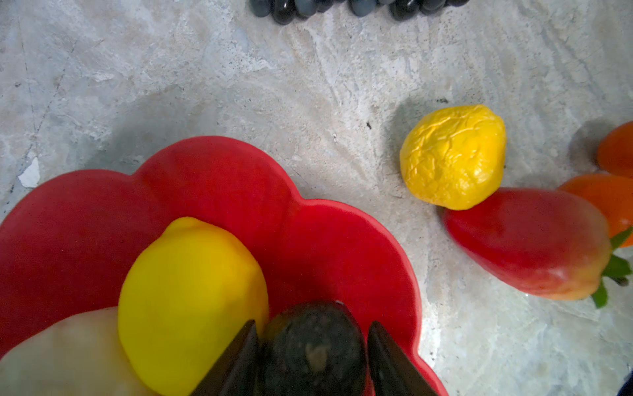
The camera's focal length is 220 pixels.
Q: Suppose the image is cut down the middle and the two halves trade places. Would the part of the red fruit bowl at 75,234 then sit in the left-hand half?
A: no
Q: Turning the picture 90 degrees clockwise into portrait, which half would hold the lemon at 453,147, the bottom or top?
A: bottom
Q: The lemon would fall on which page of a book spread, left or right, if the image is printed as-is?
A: right
